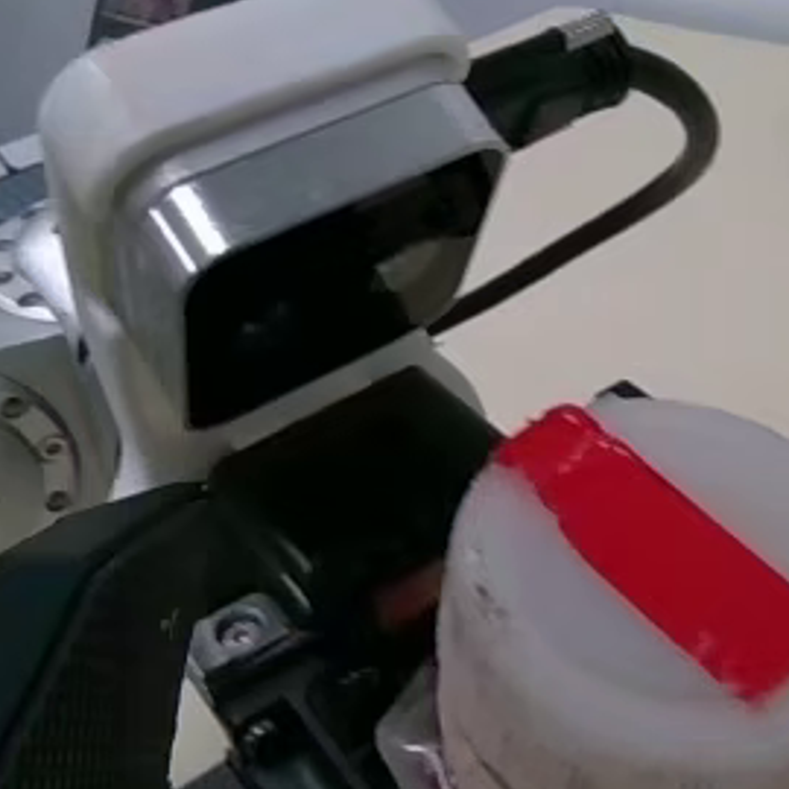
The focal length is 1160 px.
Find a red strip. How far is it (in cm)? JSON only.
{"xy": [711, 597], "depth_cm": 10.7}
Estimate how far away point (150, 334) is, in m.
0.140
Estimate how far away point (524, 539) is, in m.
0.113
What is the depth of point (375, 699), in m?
0.166
